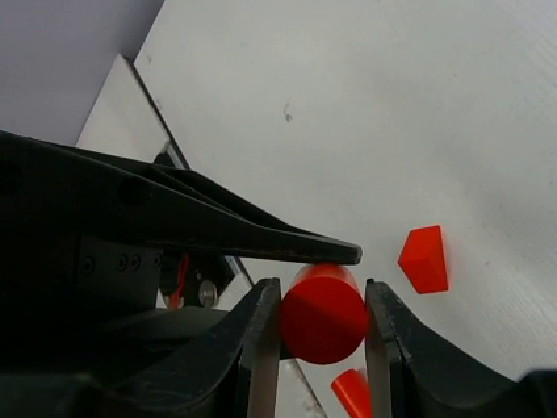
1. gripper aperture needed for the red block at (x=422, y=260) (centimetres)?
About 3.3 centimetres, judging by the image.
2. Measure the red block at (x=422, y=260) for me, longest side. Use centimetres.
About 4.7 centimetres.
